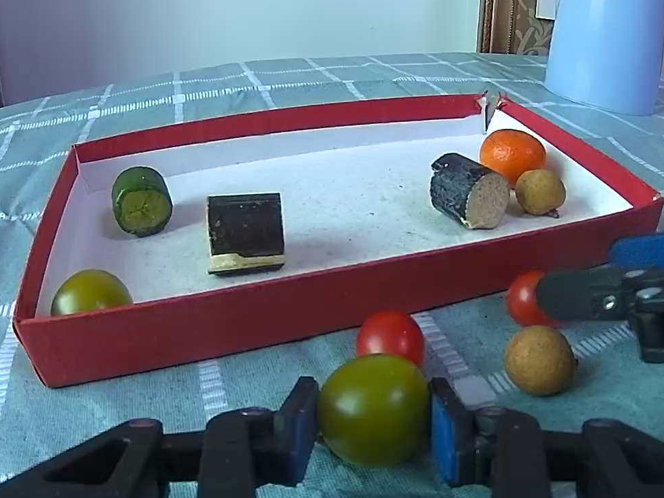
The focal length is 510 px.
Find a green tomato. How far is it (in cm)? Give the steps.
Position in the image: (373, 409)
Opposite edges: (373, 354), (373, 467)
Apparent size = 467 - 354 = 113 px
Real size ≈ 3.1 cm
Distance = focal length × real size / apparent size = 510 × 3.1 / 113 = 14.0 cm
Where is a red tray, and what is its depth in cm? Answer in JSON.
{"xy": [267, 318], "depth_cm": 18.4}
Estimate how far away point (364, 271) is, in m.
0.19
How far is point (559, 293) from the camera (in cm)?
17.3
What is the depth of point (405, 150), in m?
0.36
